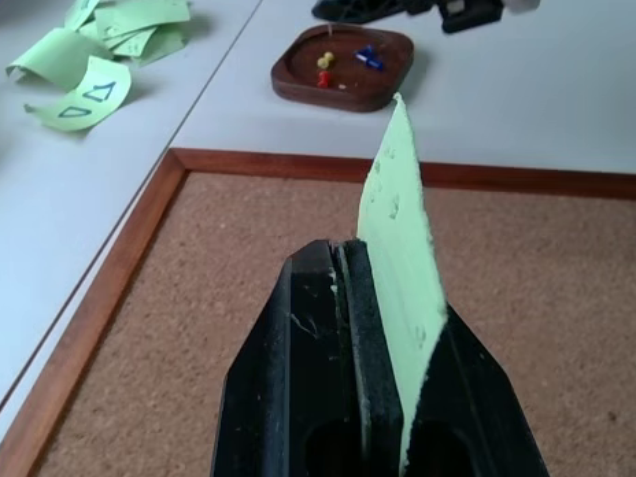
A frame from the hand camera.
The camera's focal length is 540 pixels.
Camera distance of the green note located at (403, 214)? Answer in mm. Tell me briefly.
About 73 millimeters.
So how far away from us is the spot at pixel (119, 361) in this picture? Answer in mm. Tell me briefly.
Close to 227 millimeters.
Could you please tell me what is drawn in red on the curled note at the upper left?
The marks on that note are actually dark blue rather than red, and they look like two simple outlined shapes.
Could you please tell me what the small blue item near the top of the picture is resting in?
It is resting in a brown wooden tray with rounded corners.
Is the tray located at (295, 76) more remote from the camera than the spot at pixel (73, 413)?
yes
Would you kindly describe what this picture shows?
A black gripper holds a pale green piece of paper over a wood-framed cork board, with more green papers and a small wooden tray of colourful pins on the white surface beyond.
